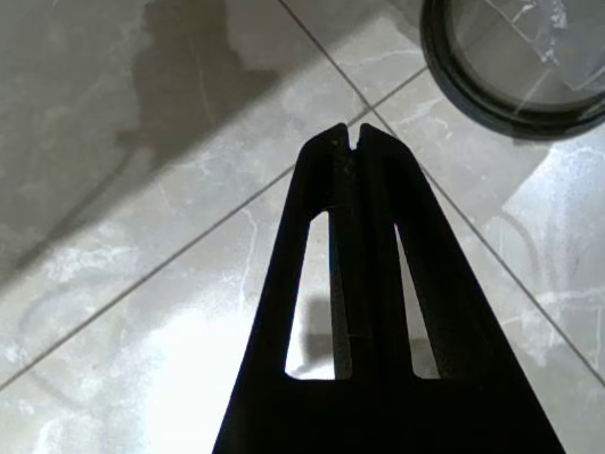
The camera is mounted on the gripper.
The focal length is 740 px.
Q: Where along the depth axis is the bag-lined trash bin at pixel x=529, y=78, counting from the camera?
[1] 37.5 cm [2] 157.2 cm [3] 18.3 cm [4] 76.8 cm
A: 4
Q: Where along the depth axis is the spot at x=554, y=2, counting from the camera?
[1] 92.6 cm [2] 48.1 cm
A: 2
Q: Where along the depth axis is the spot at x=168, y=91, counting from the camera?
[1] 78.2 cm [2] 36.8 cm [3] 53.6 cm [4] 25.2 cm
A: 1
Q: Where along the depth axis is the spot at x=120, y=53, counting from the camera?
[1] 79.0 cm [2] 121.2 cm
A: 1
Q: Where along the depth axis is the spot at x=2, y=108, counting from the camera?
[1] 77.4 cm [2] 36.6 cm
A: 1
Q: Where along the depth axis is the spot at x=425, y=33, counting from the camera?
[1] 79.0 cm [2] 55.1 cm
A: 1
